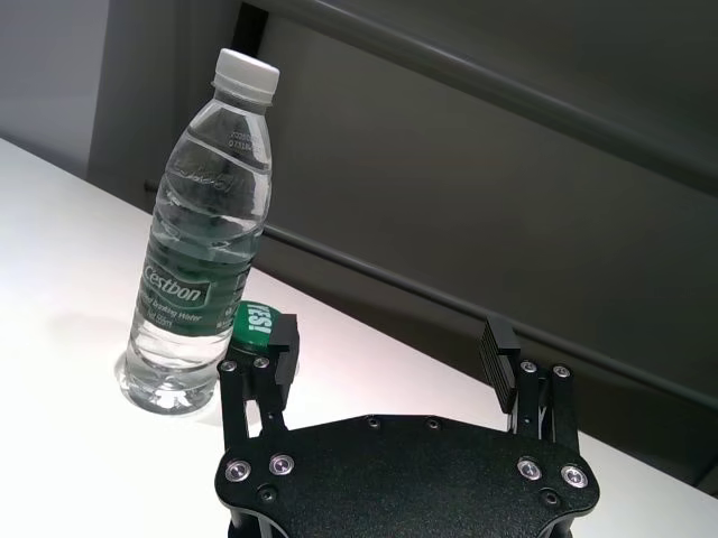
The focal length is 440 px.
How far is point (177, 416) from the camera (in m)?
0.288
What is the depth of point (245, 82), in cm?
21.0
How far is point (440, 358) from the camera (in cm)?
106.0
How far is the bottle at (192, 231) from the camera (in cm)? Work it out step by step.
Physical size ≈ 5.5 cm
Edges: (152, 221), (257, 247)
Apparent size = sqrt((257 - 152)^2 + (247 - 221)^2) = 108 px
Depth = focal length * physical size / apparent size = 440 * 5.5 / 108 = 22.4 cm
